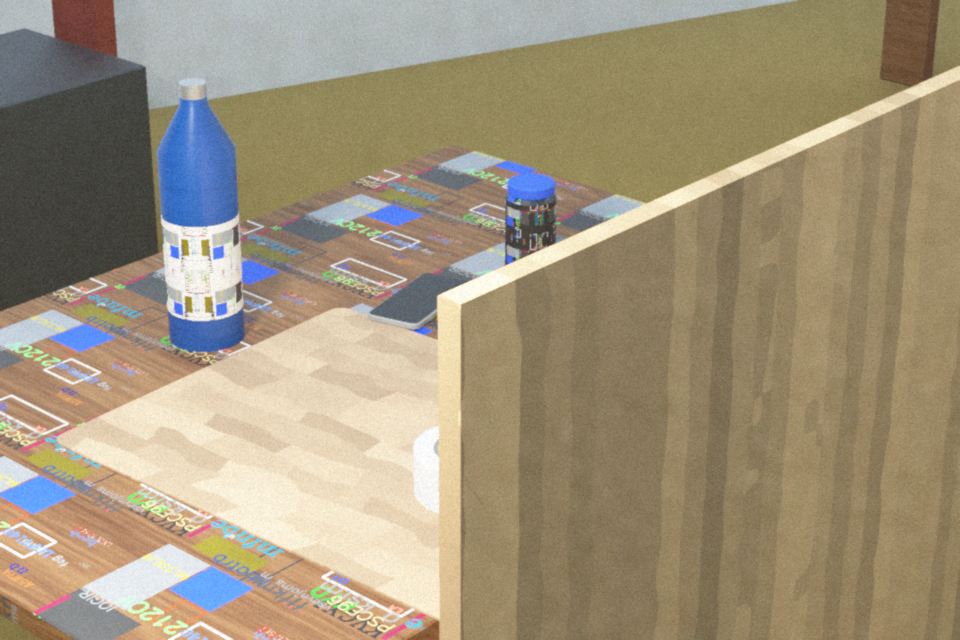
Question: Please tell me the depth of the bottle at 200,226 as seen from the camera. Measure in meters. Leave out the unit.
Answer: 2.26

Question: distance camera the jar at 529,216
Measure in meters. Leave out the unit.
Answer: 2.47

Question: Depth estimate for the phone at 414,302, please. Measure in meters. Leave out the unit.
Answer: 2.42

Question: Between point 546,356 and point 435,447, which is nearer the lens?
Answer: point 546,356

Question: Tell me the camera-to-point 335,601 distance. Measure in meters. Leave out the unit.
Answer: 1.84

